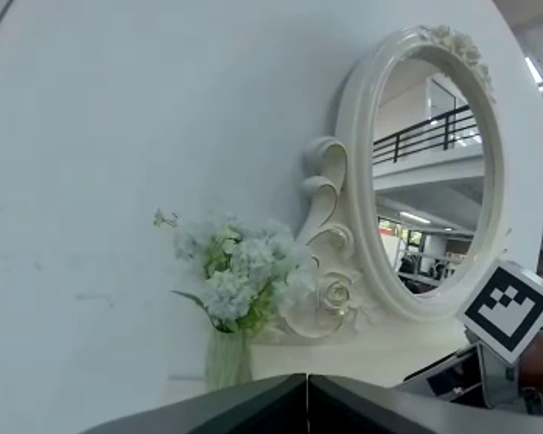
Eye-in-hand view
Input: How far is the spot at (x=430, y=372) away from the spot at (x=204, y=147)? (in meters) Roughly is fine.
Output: 0.40
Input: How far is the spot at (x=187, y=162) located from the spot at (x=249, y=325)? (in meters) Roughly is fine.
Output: 0.25
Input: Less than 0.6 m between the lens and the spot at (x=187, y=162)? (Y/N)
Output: Y.
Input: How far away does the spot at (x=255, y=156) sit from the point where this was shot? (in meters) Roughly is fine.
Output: 0.37
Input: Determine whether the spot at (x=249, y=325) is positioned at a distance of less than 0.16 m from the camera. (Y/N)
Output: N.
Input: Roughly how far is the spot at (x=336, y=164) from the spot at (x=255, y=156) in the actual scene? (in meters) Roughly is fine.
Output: 0.12
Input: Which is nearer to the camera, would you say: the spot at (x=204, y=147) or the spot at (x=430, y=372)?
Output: spot at (x=430, y=372)
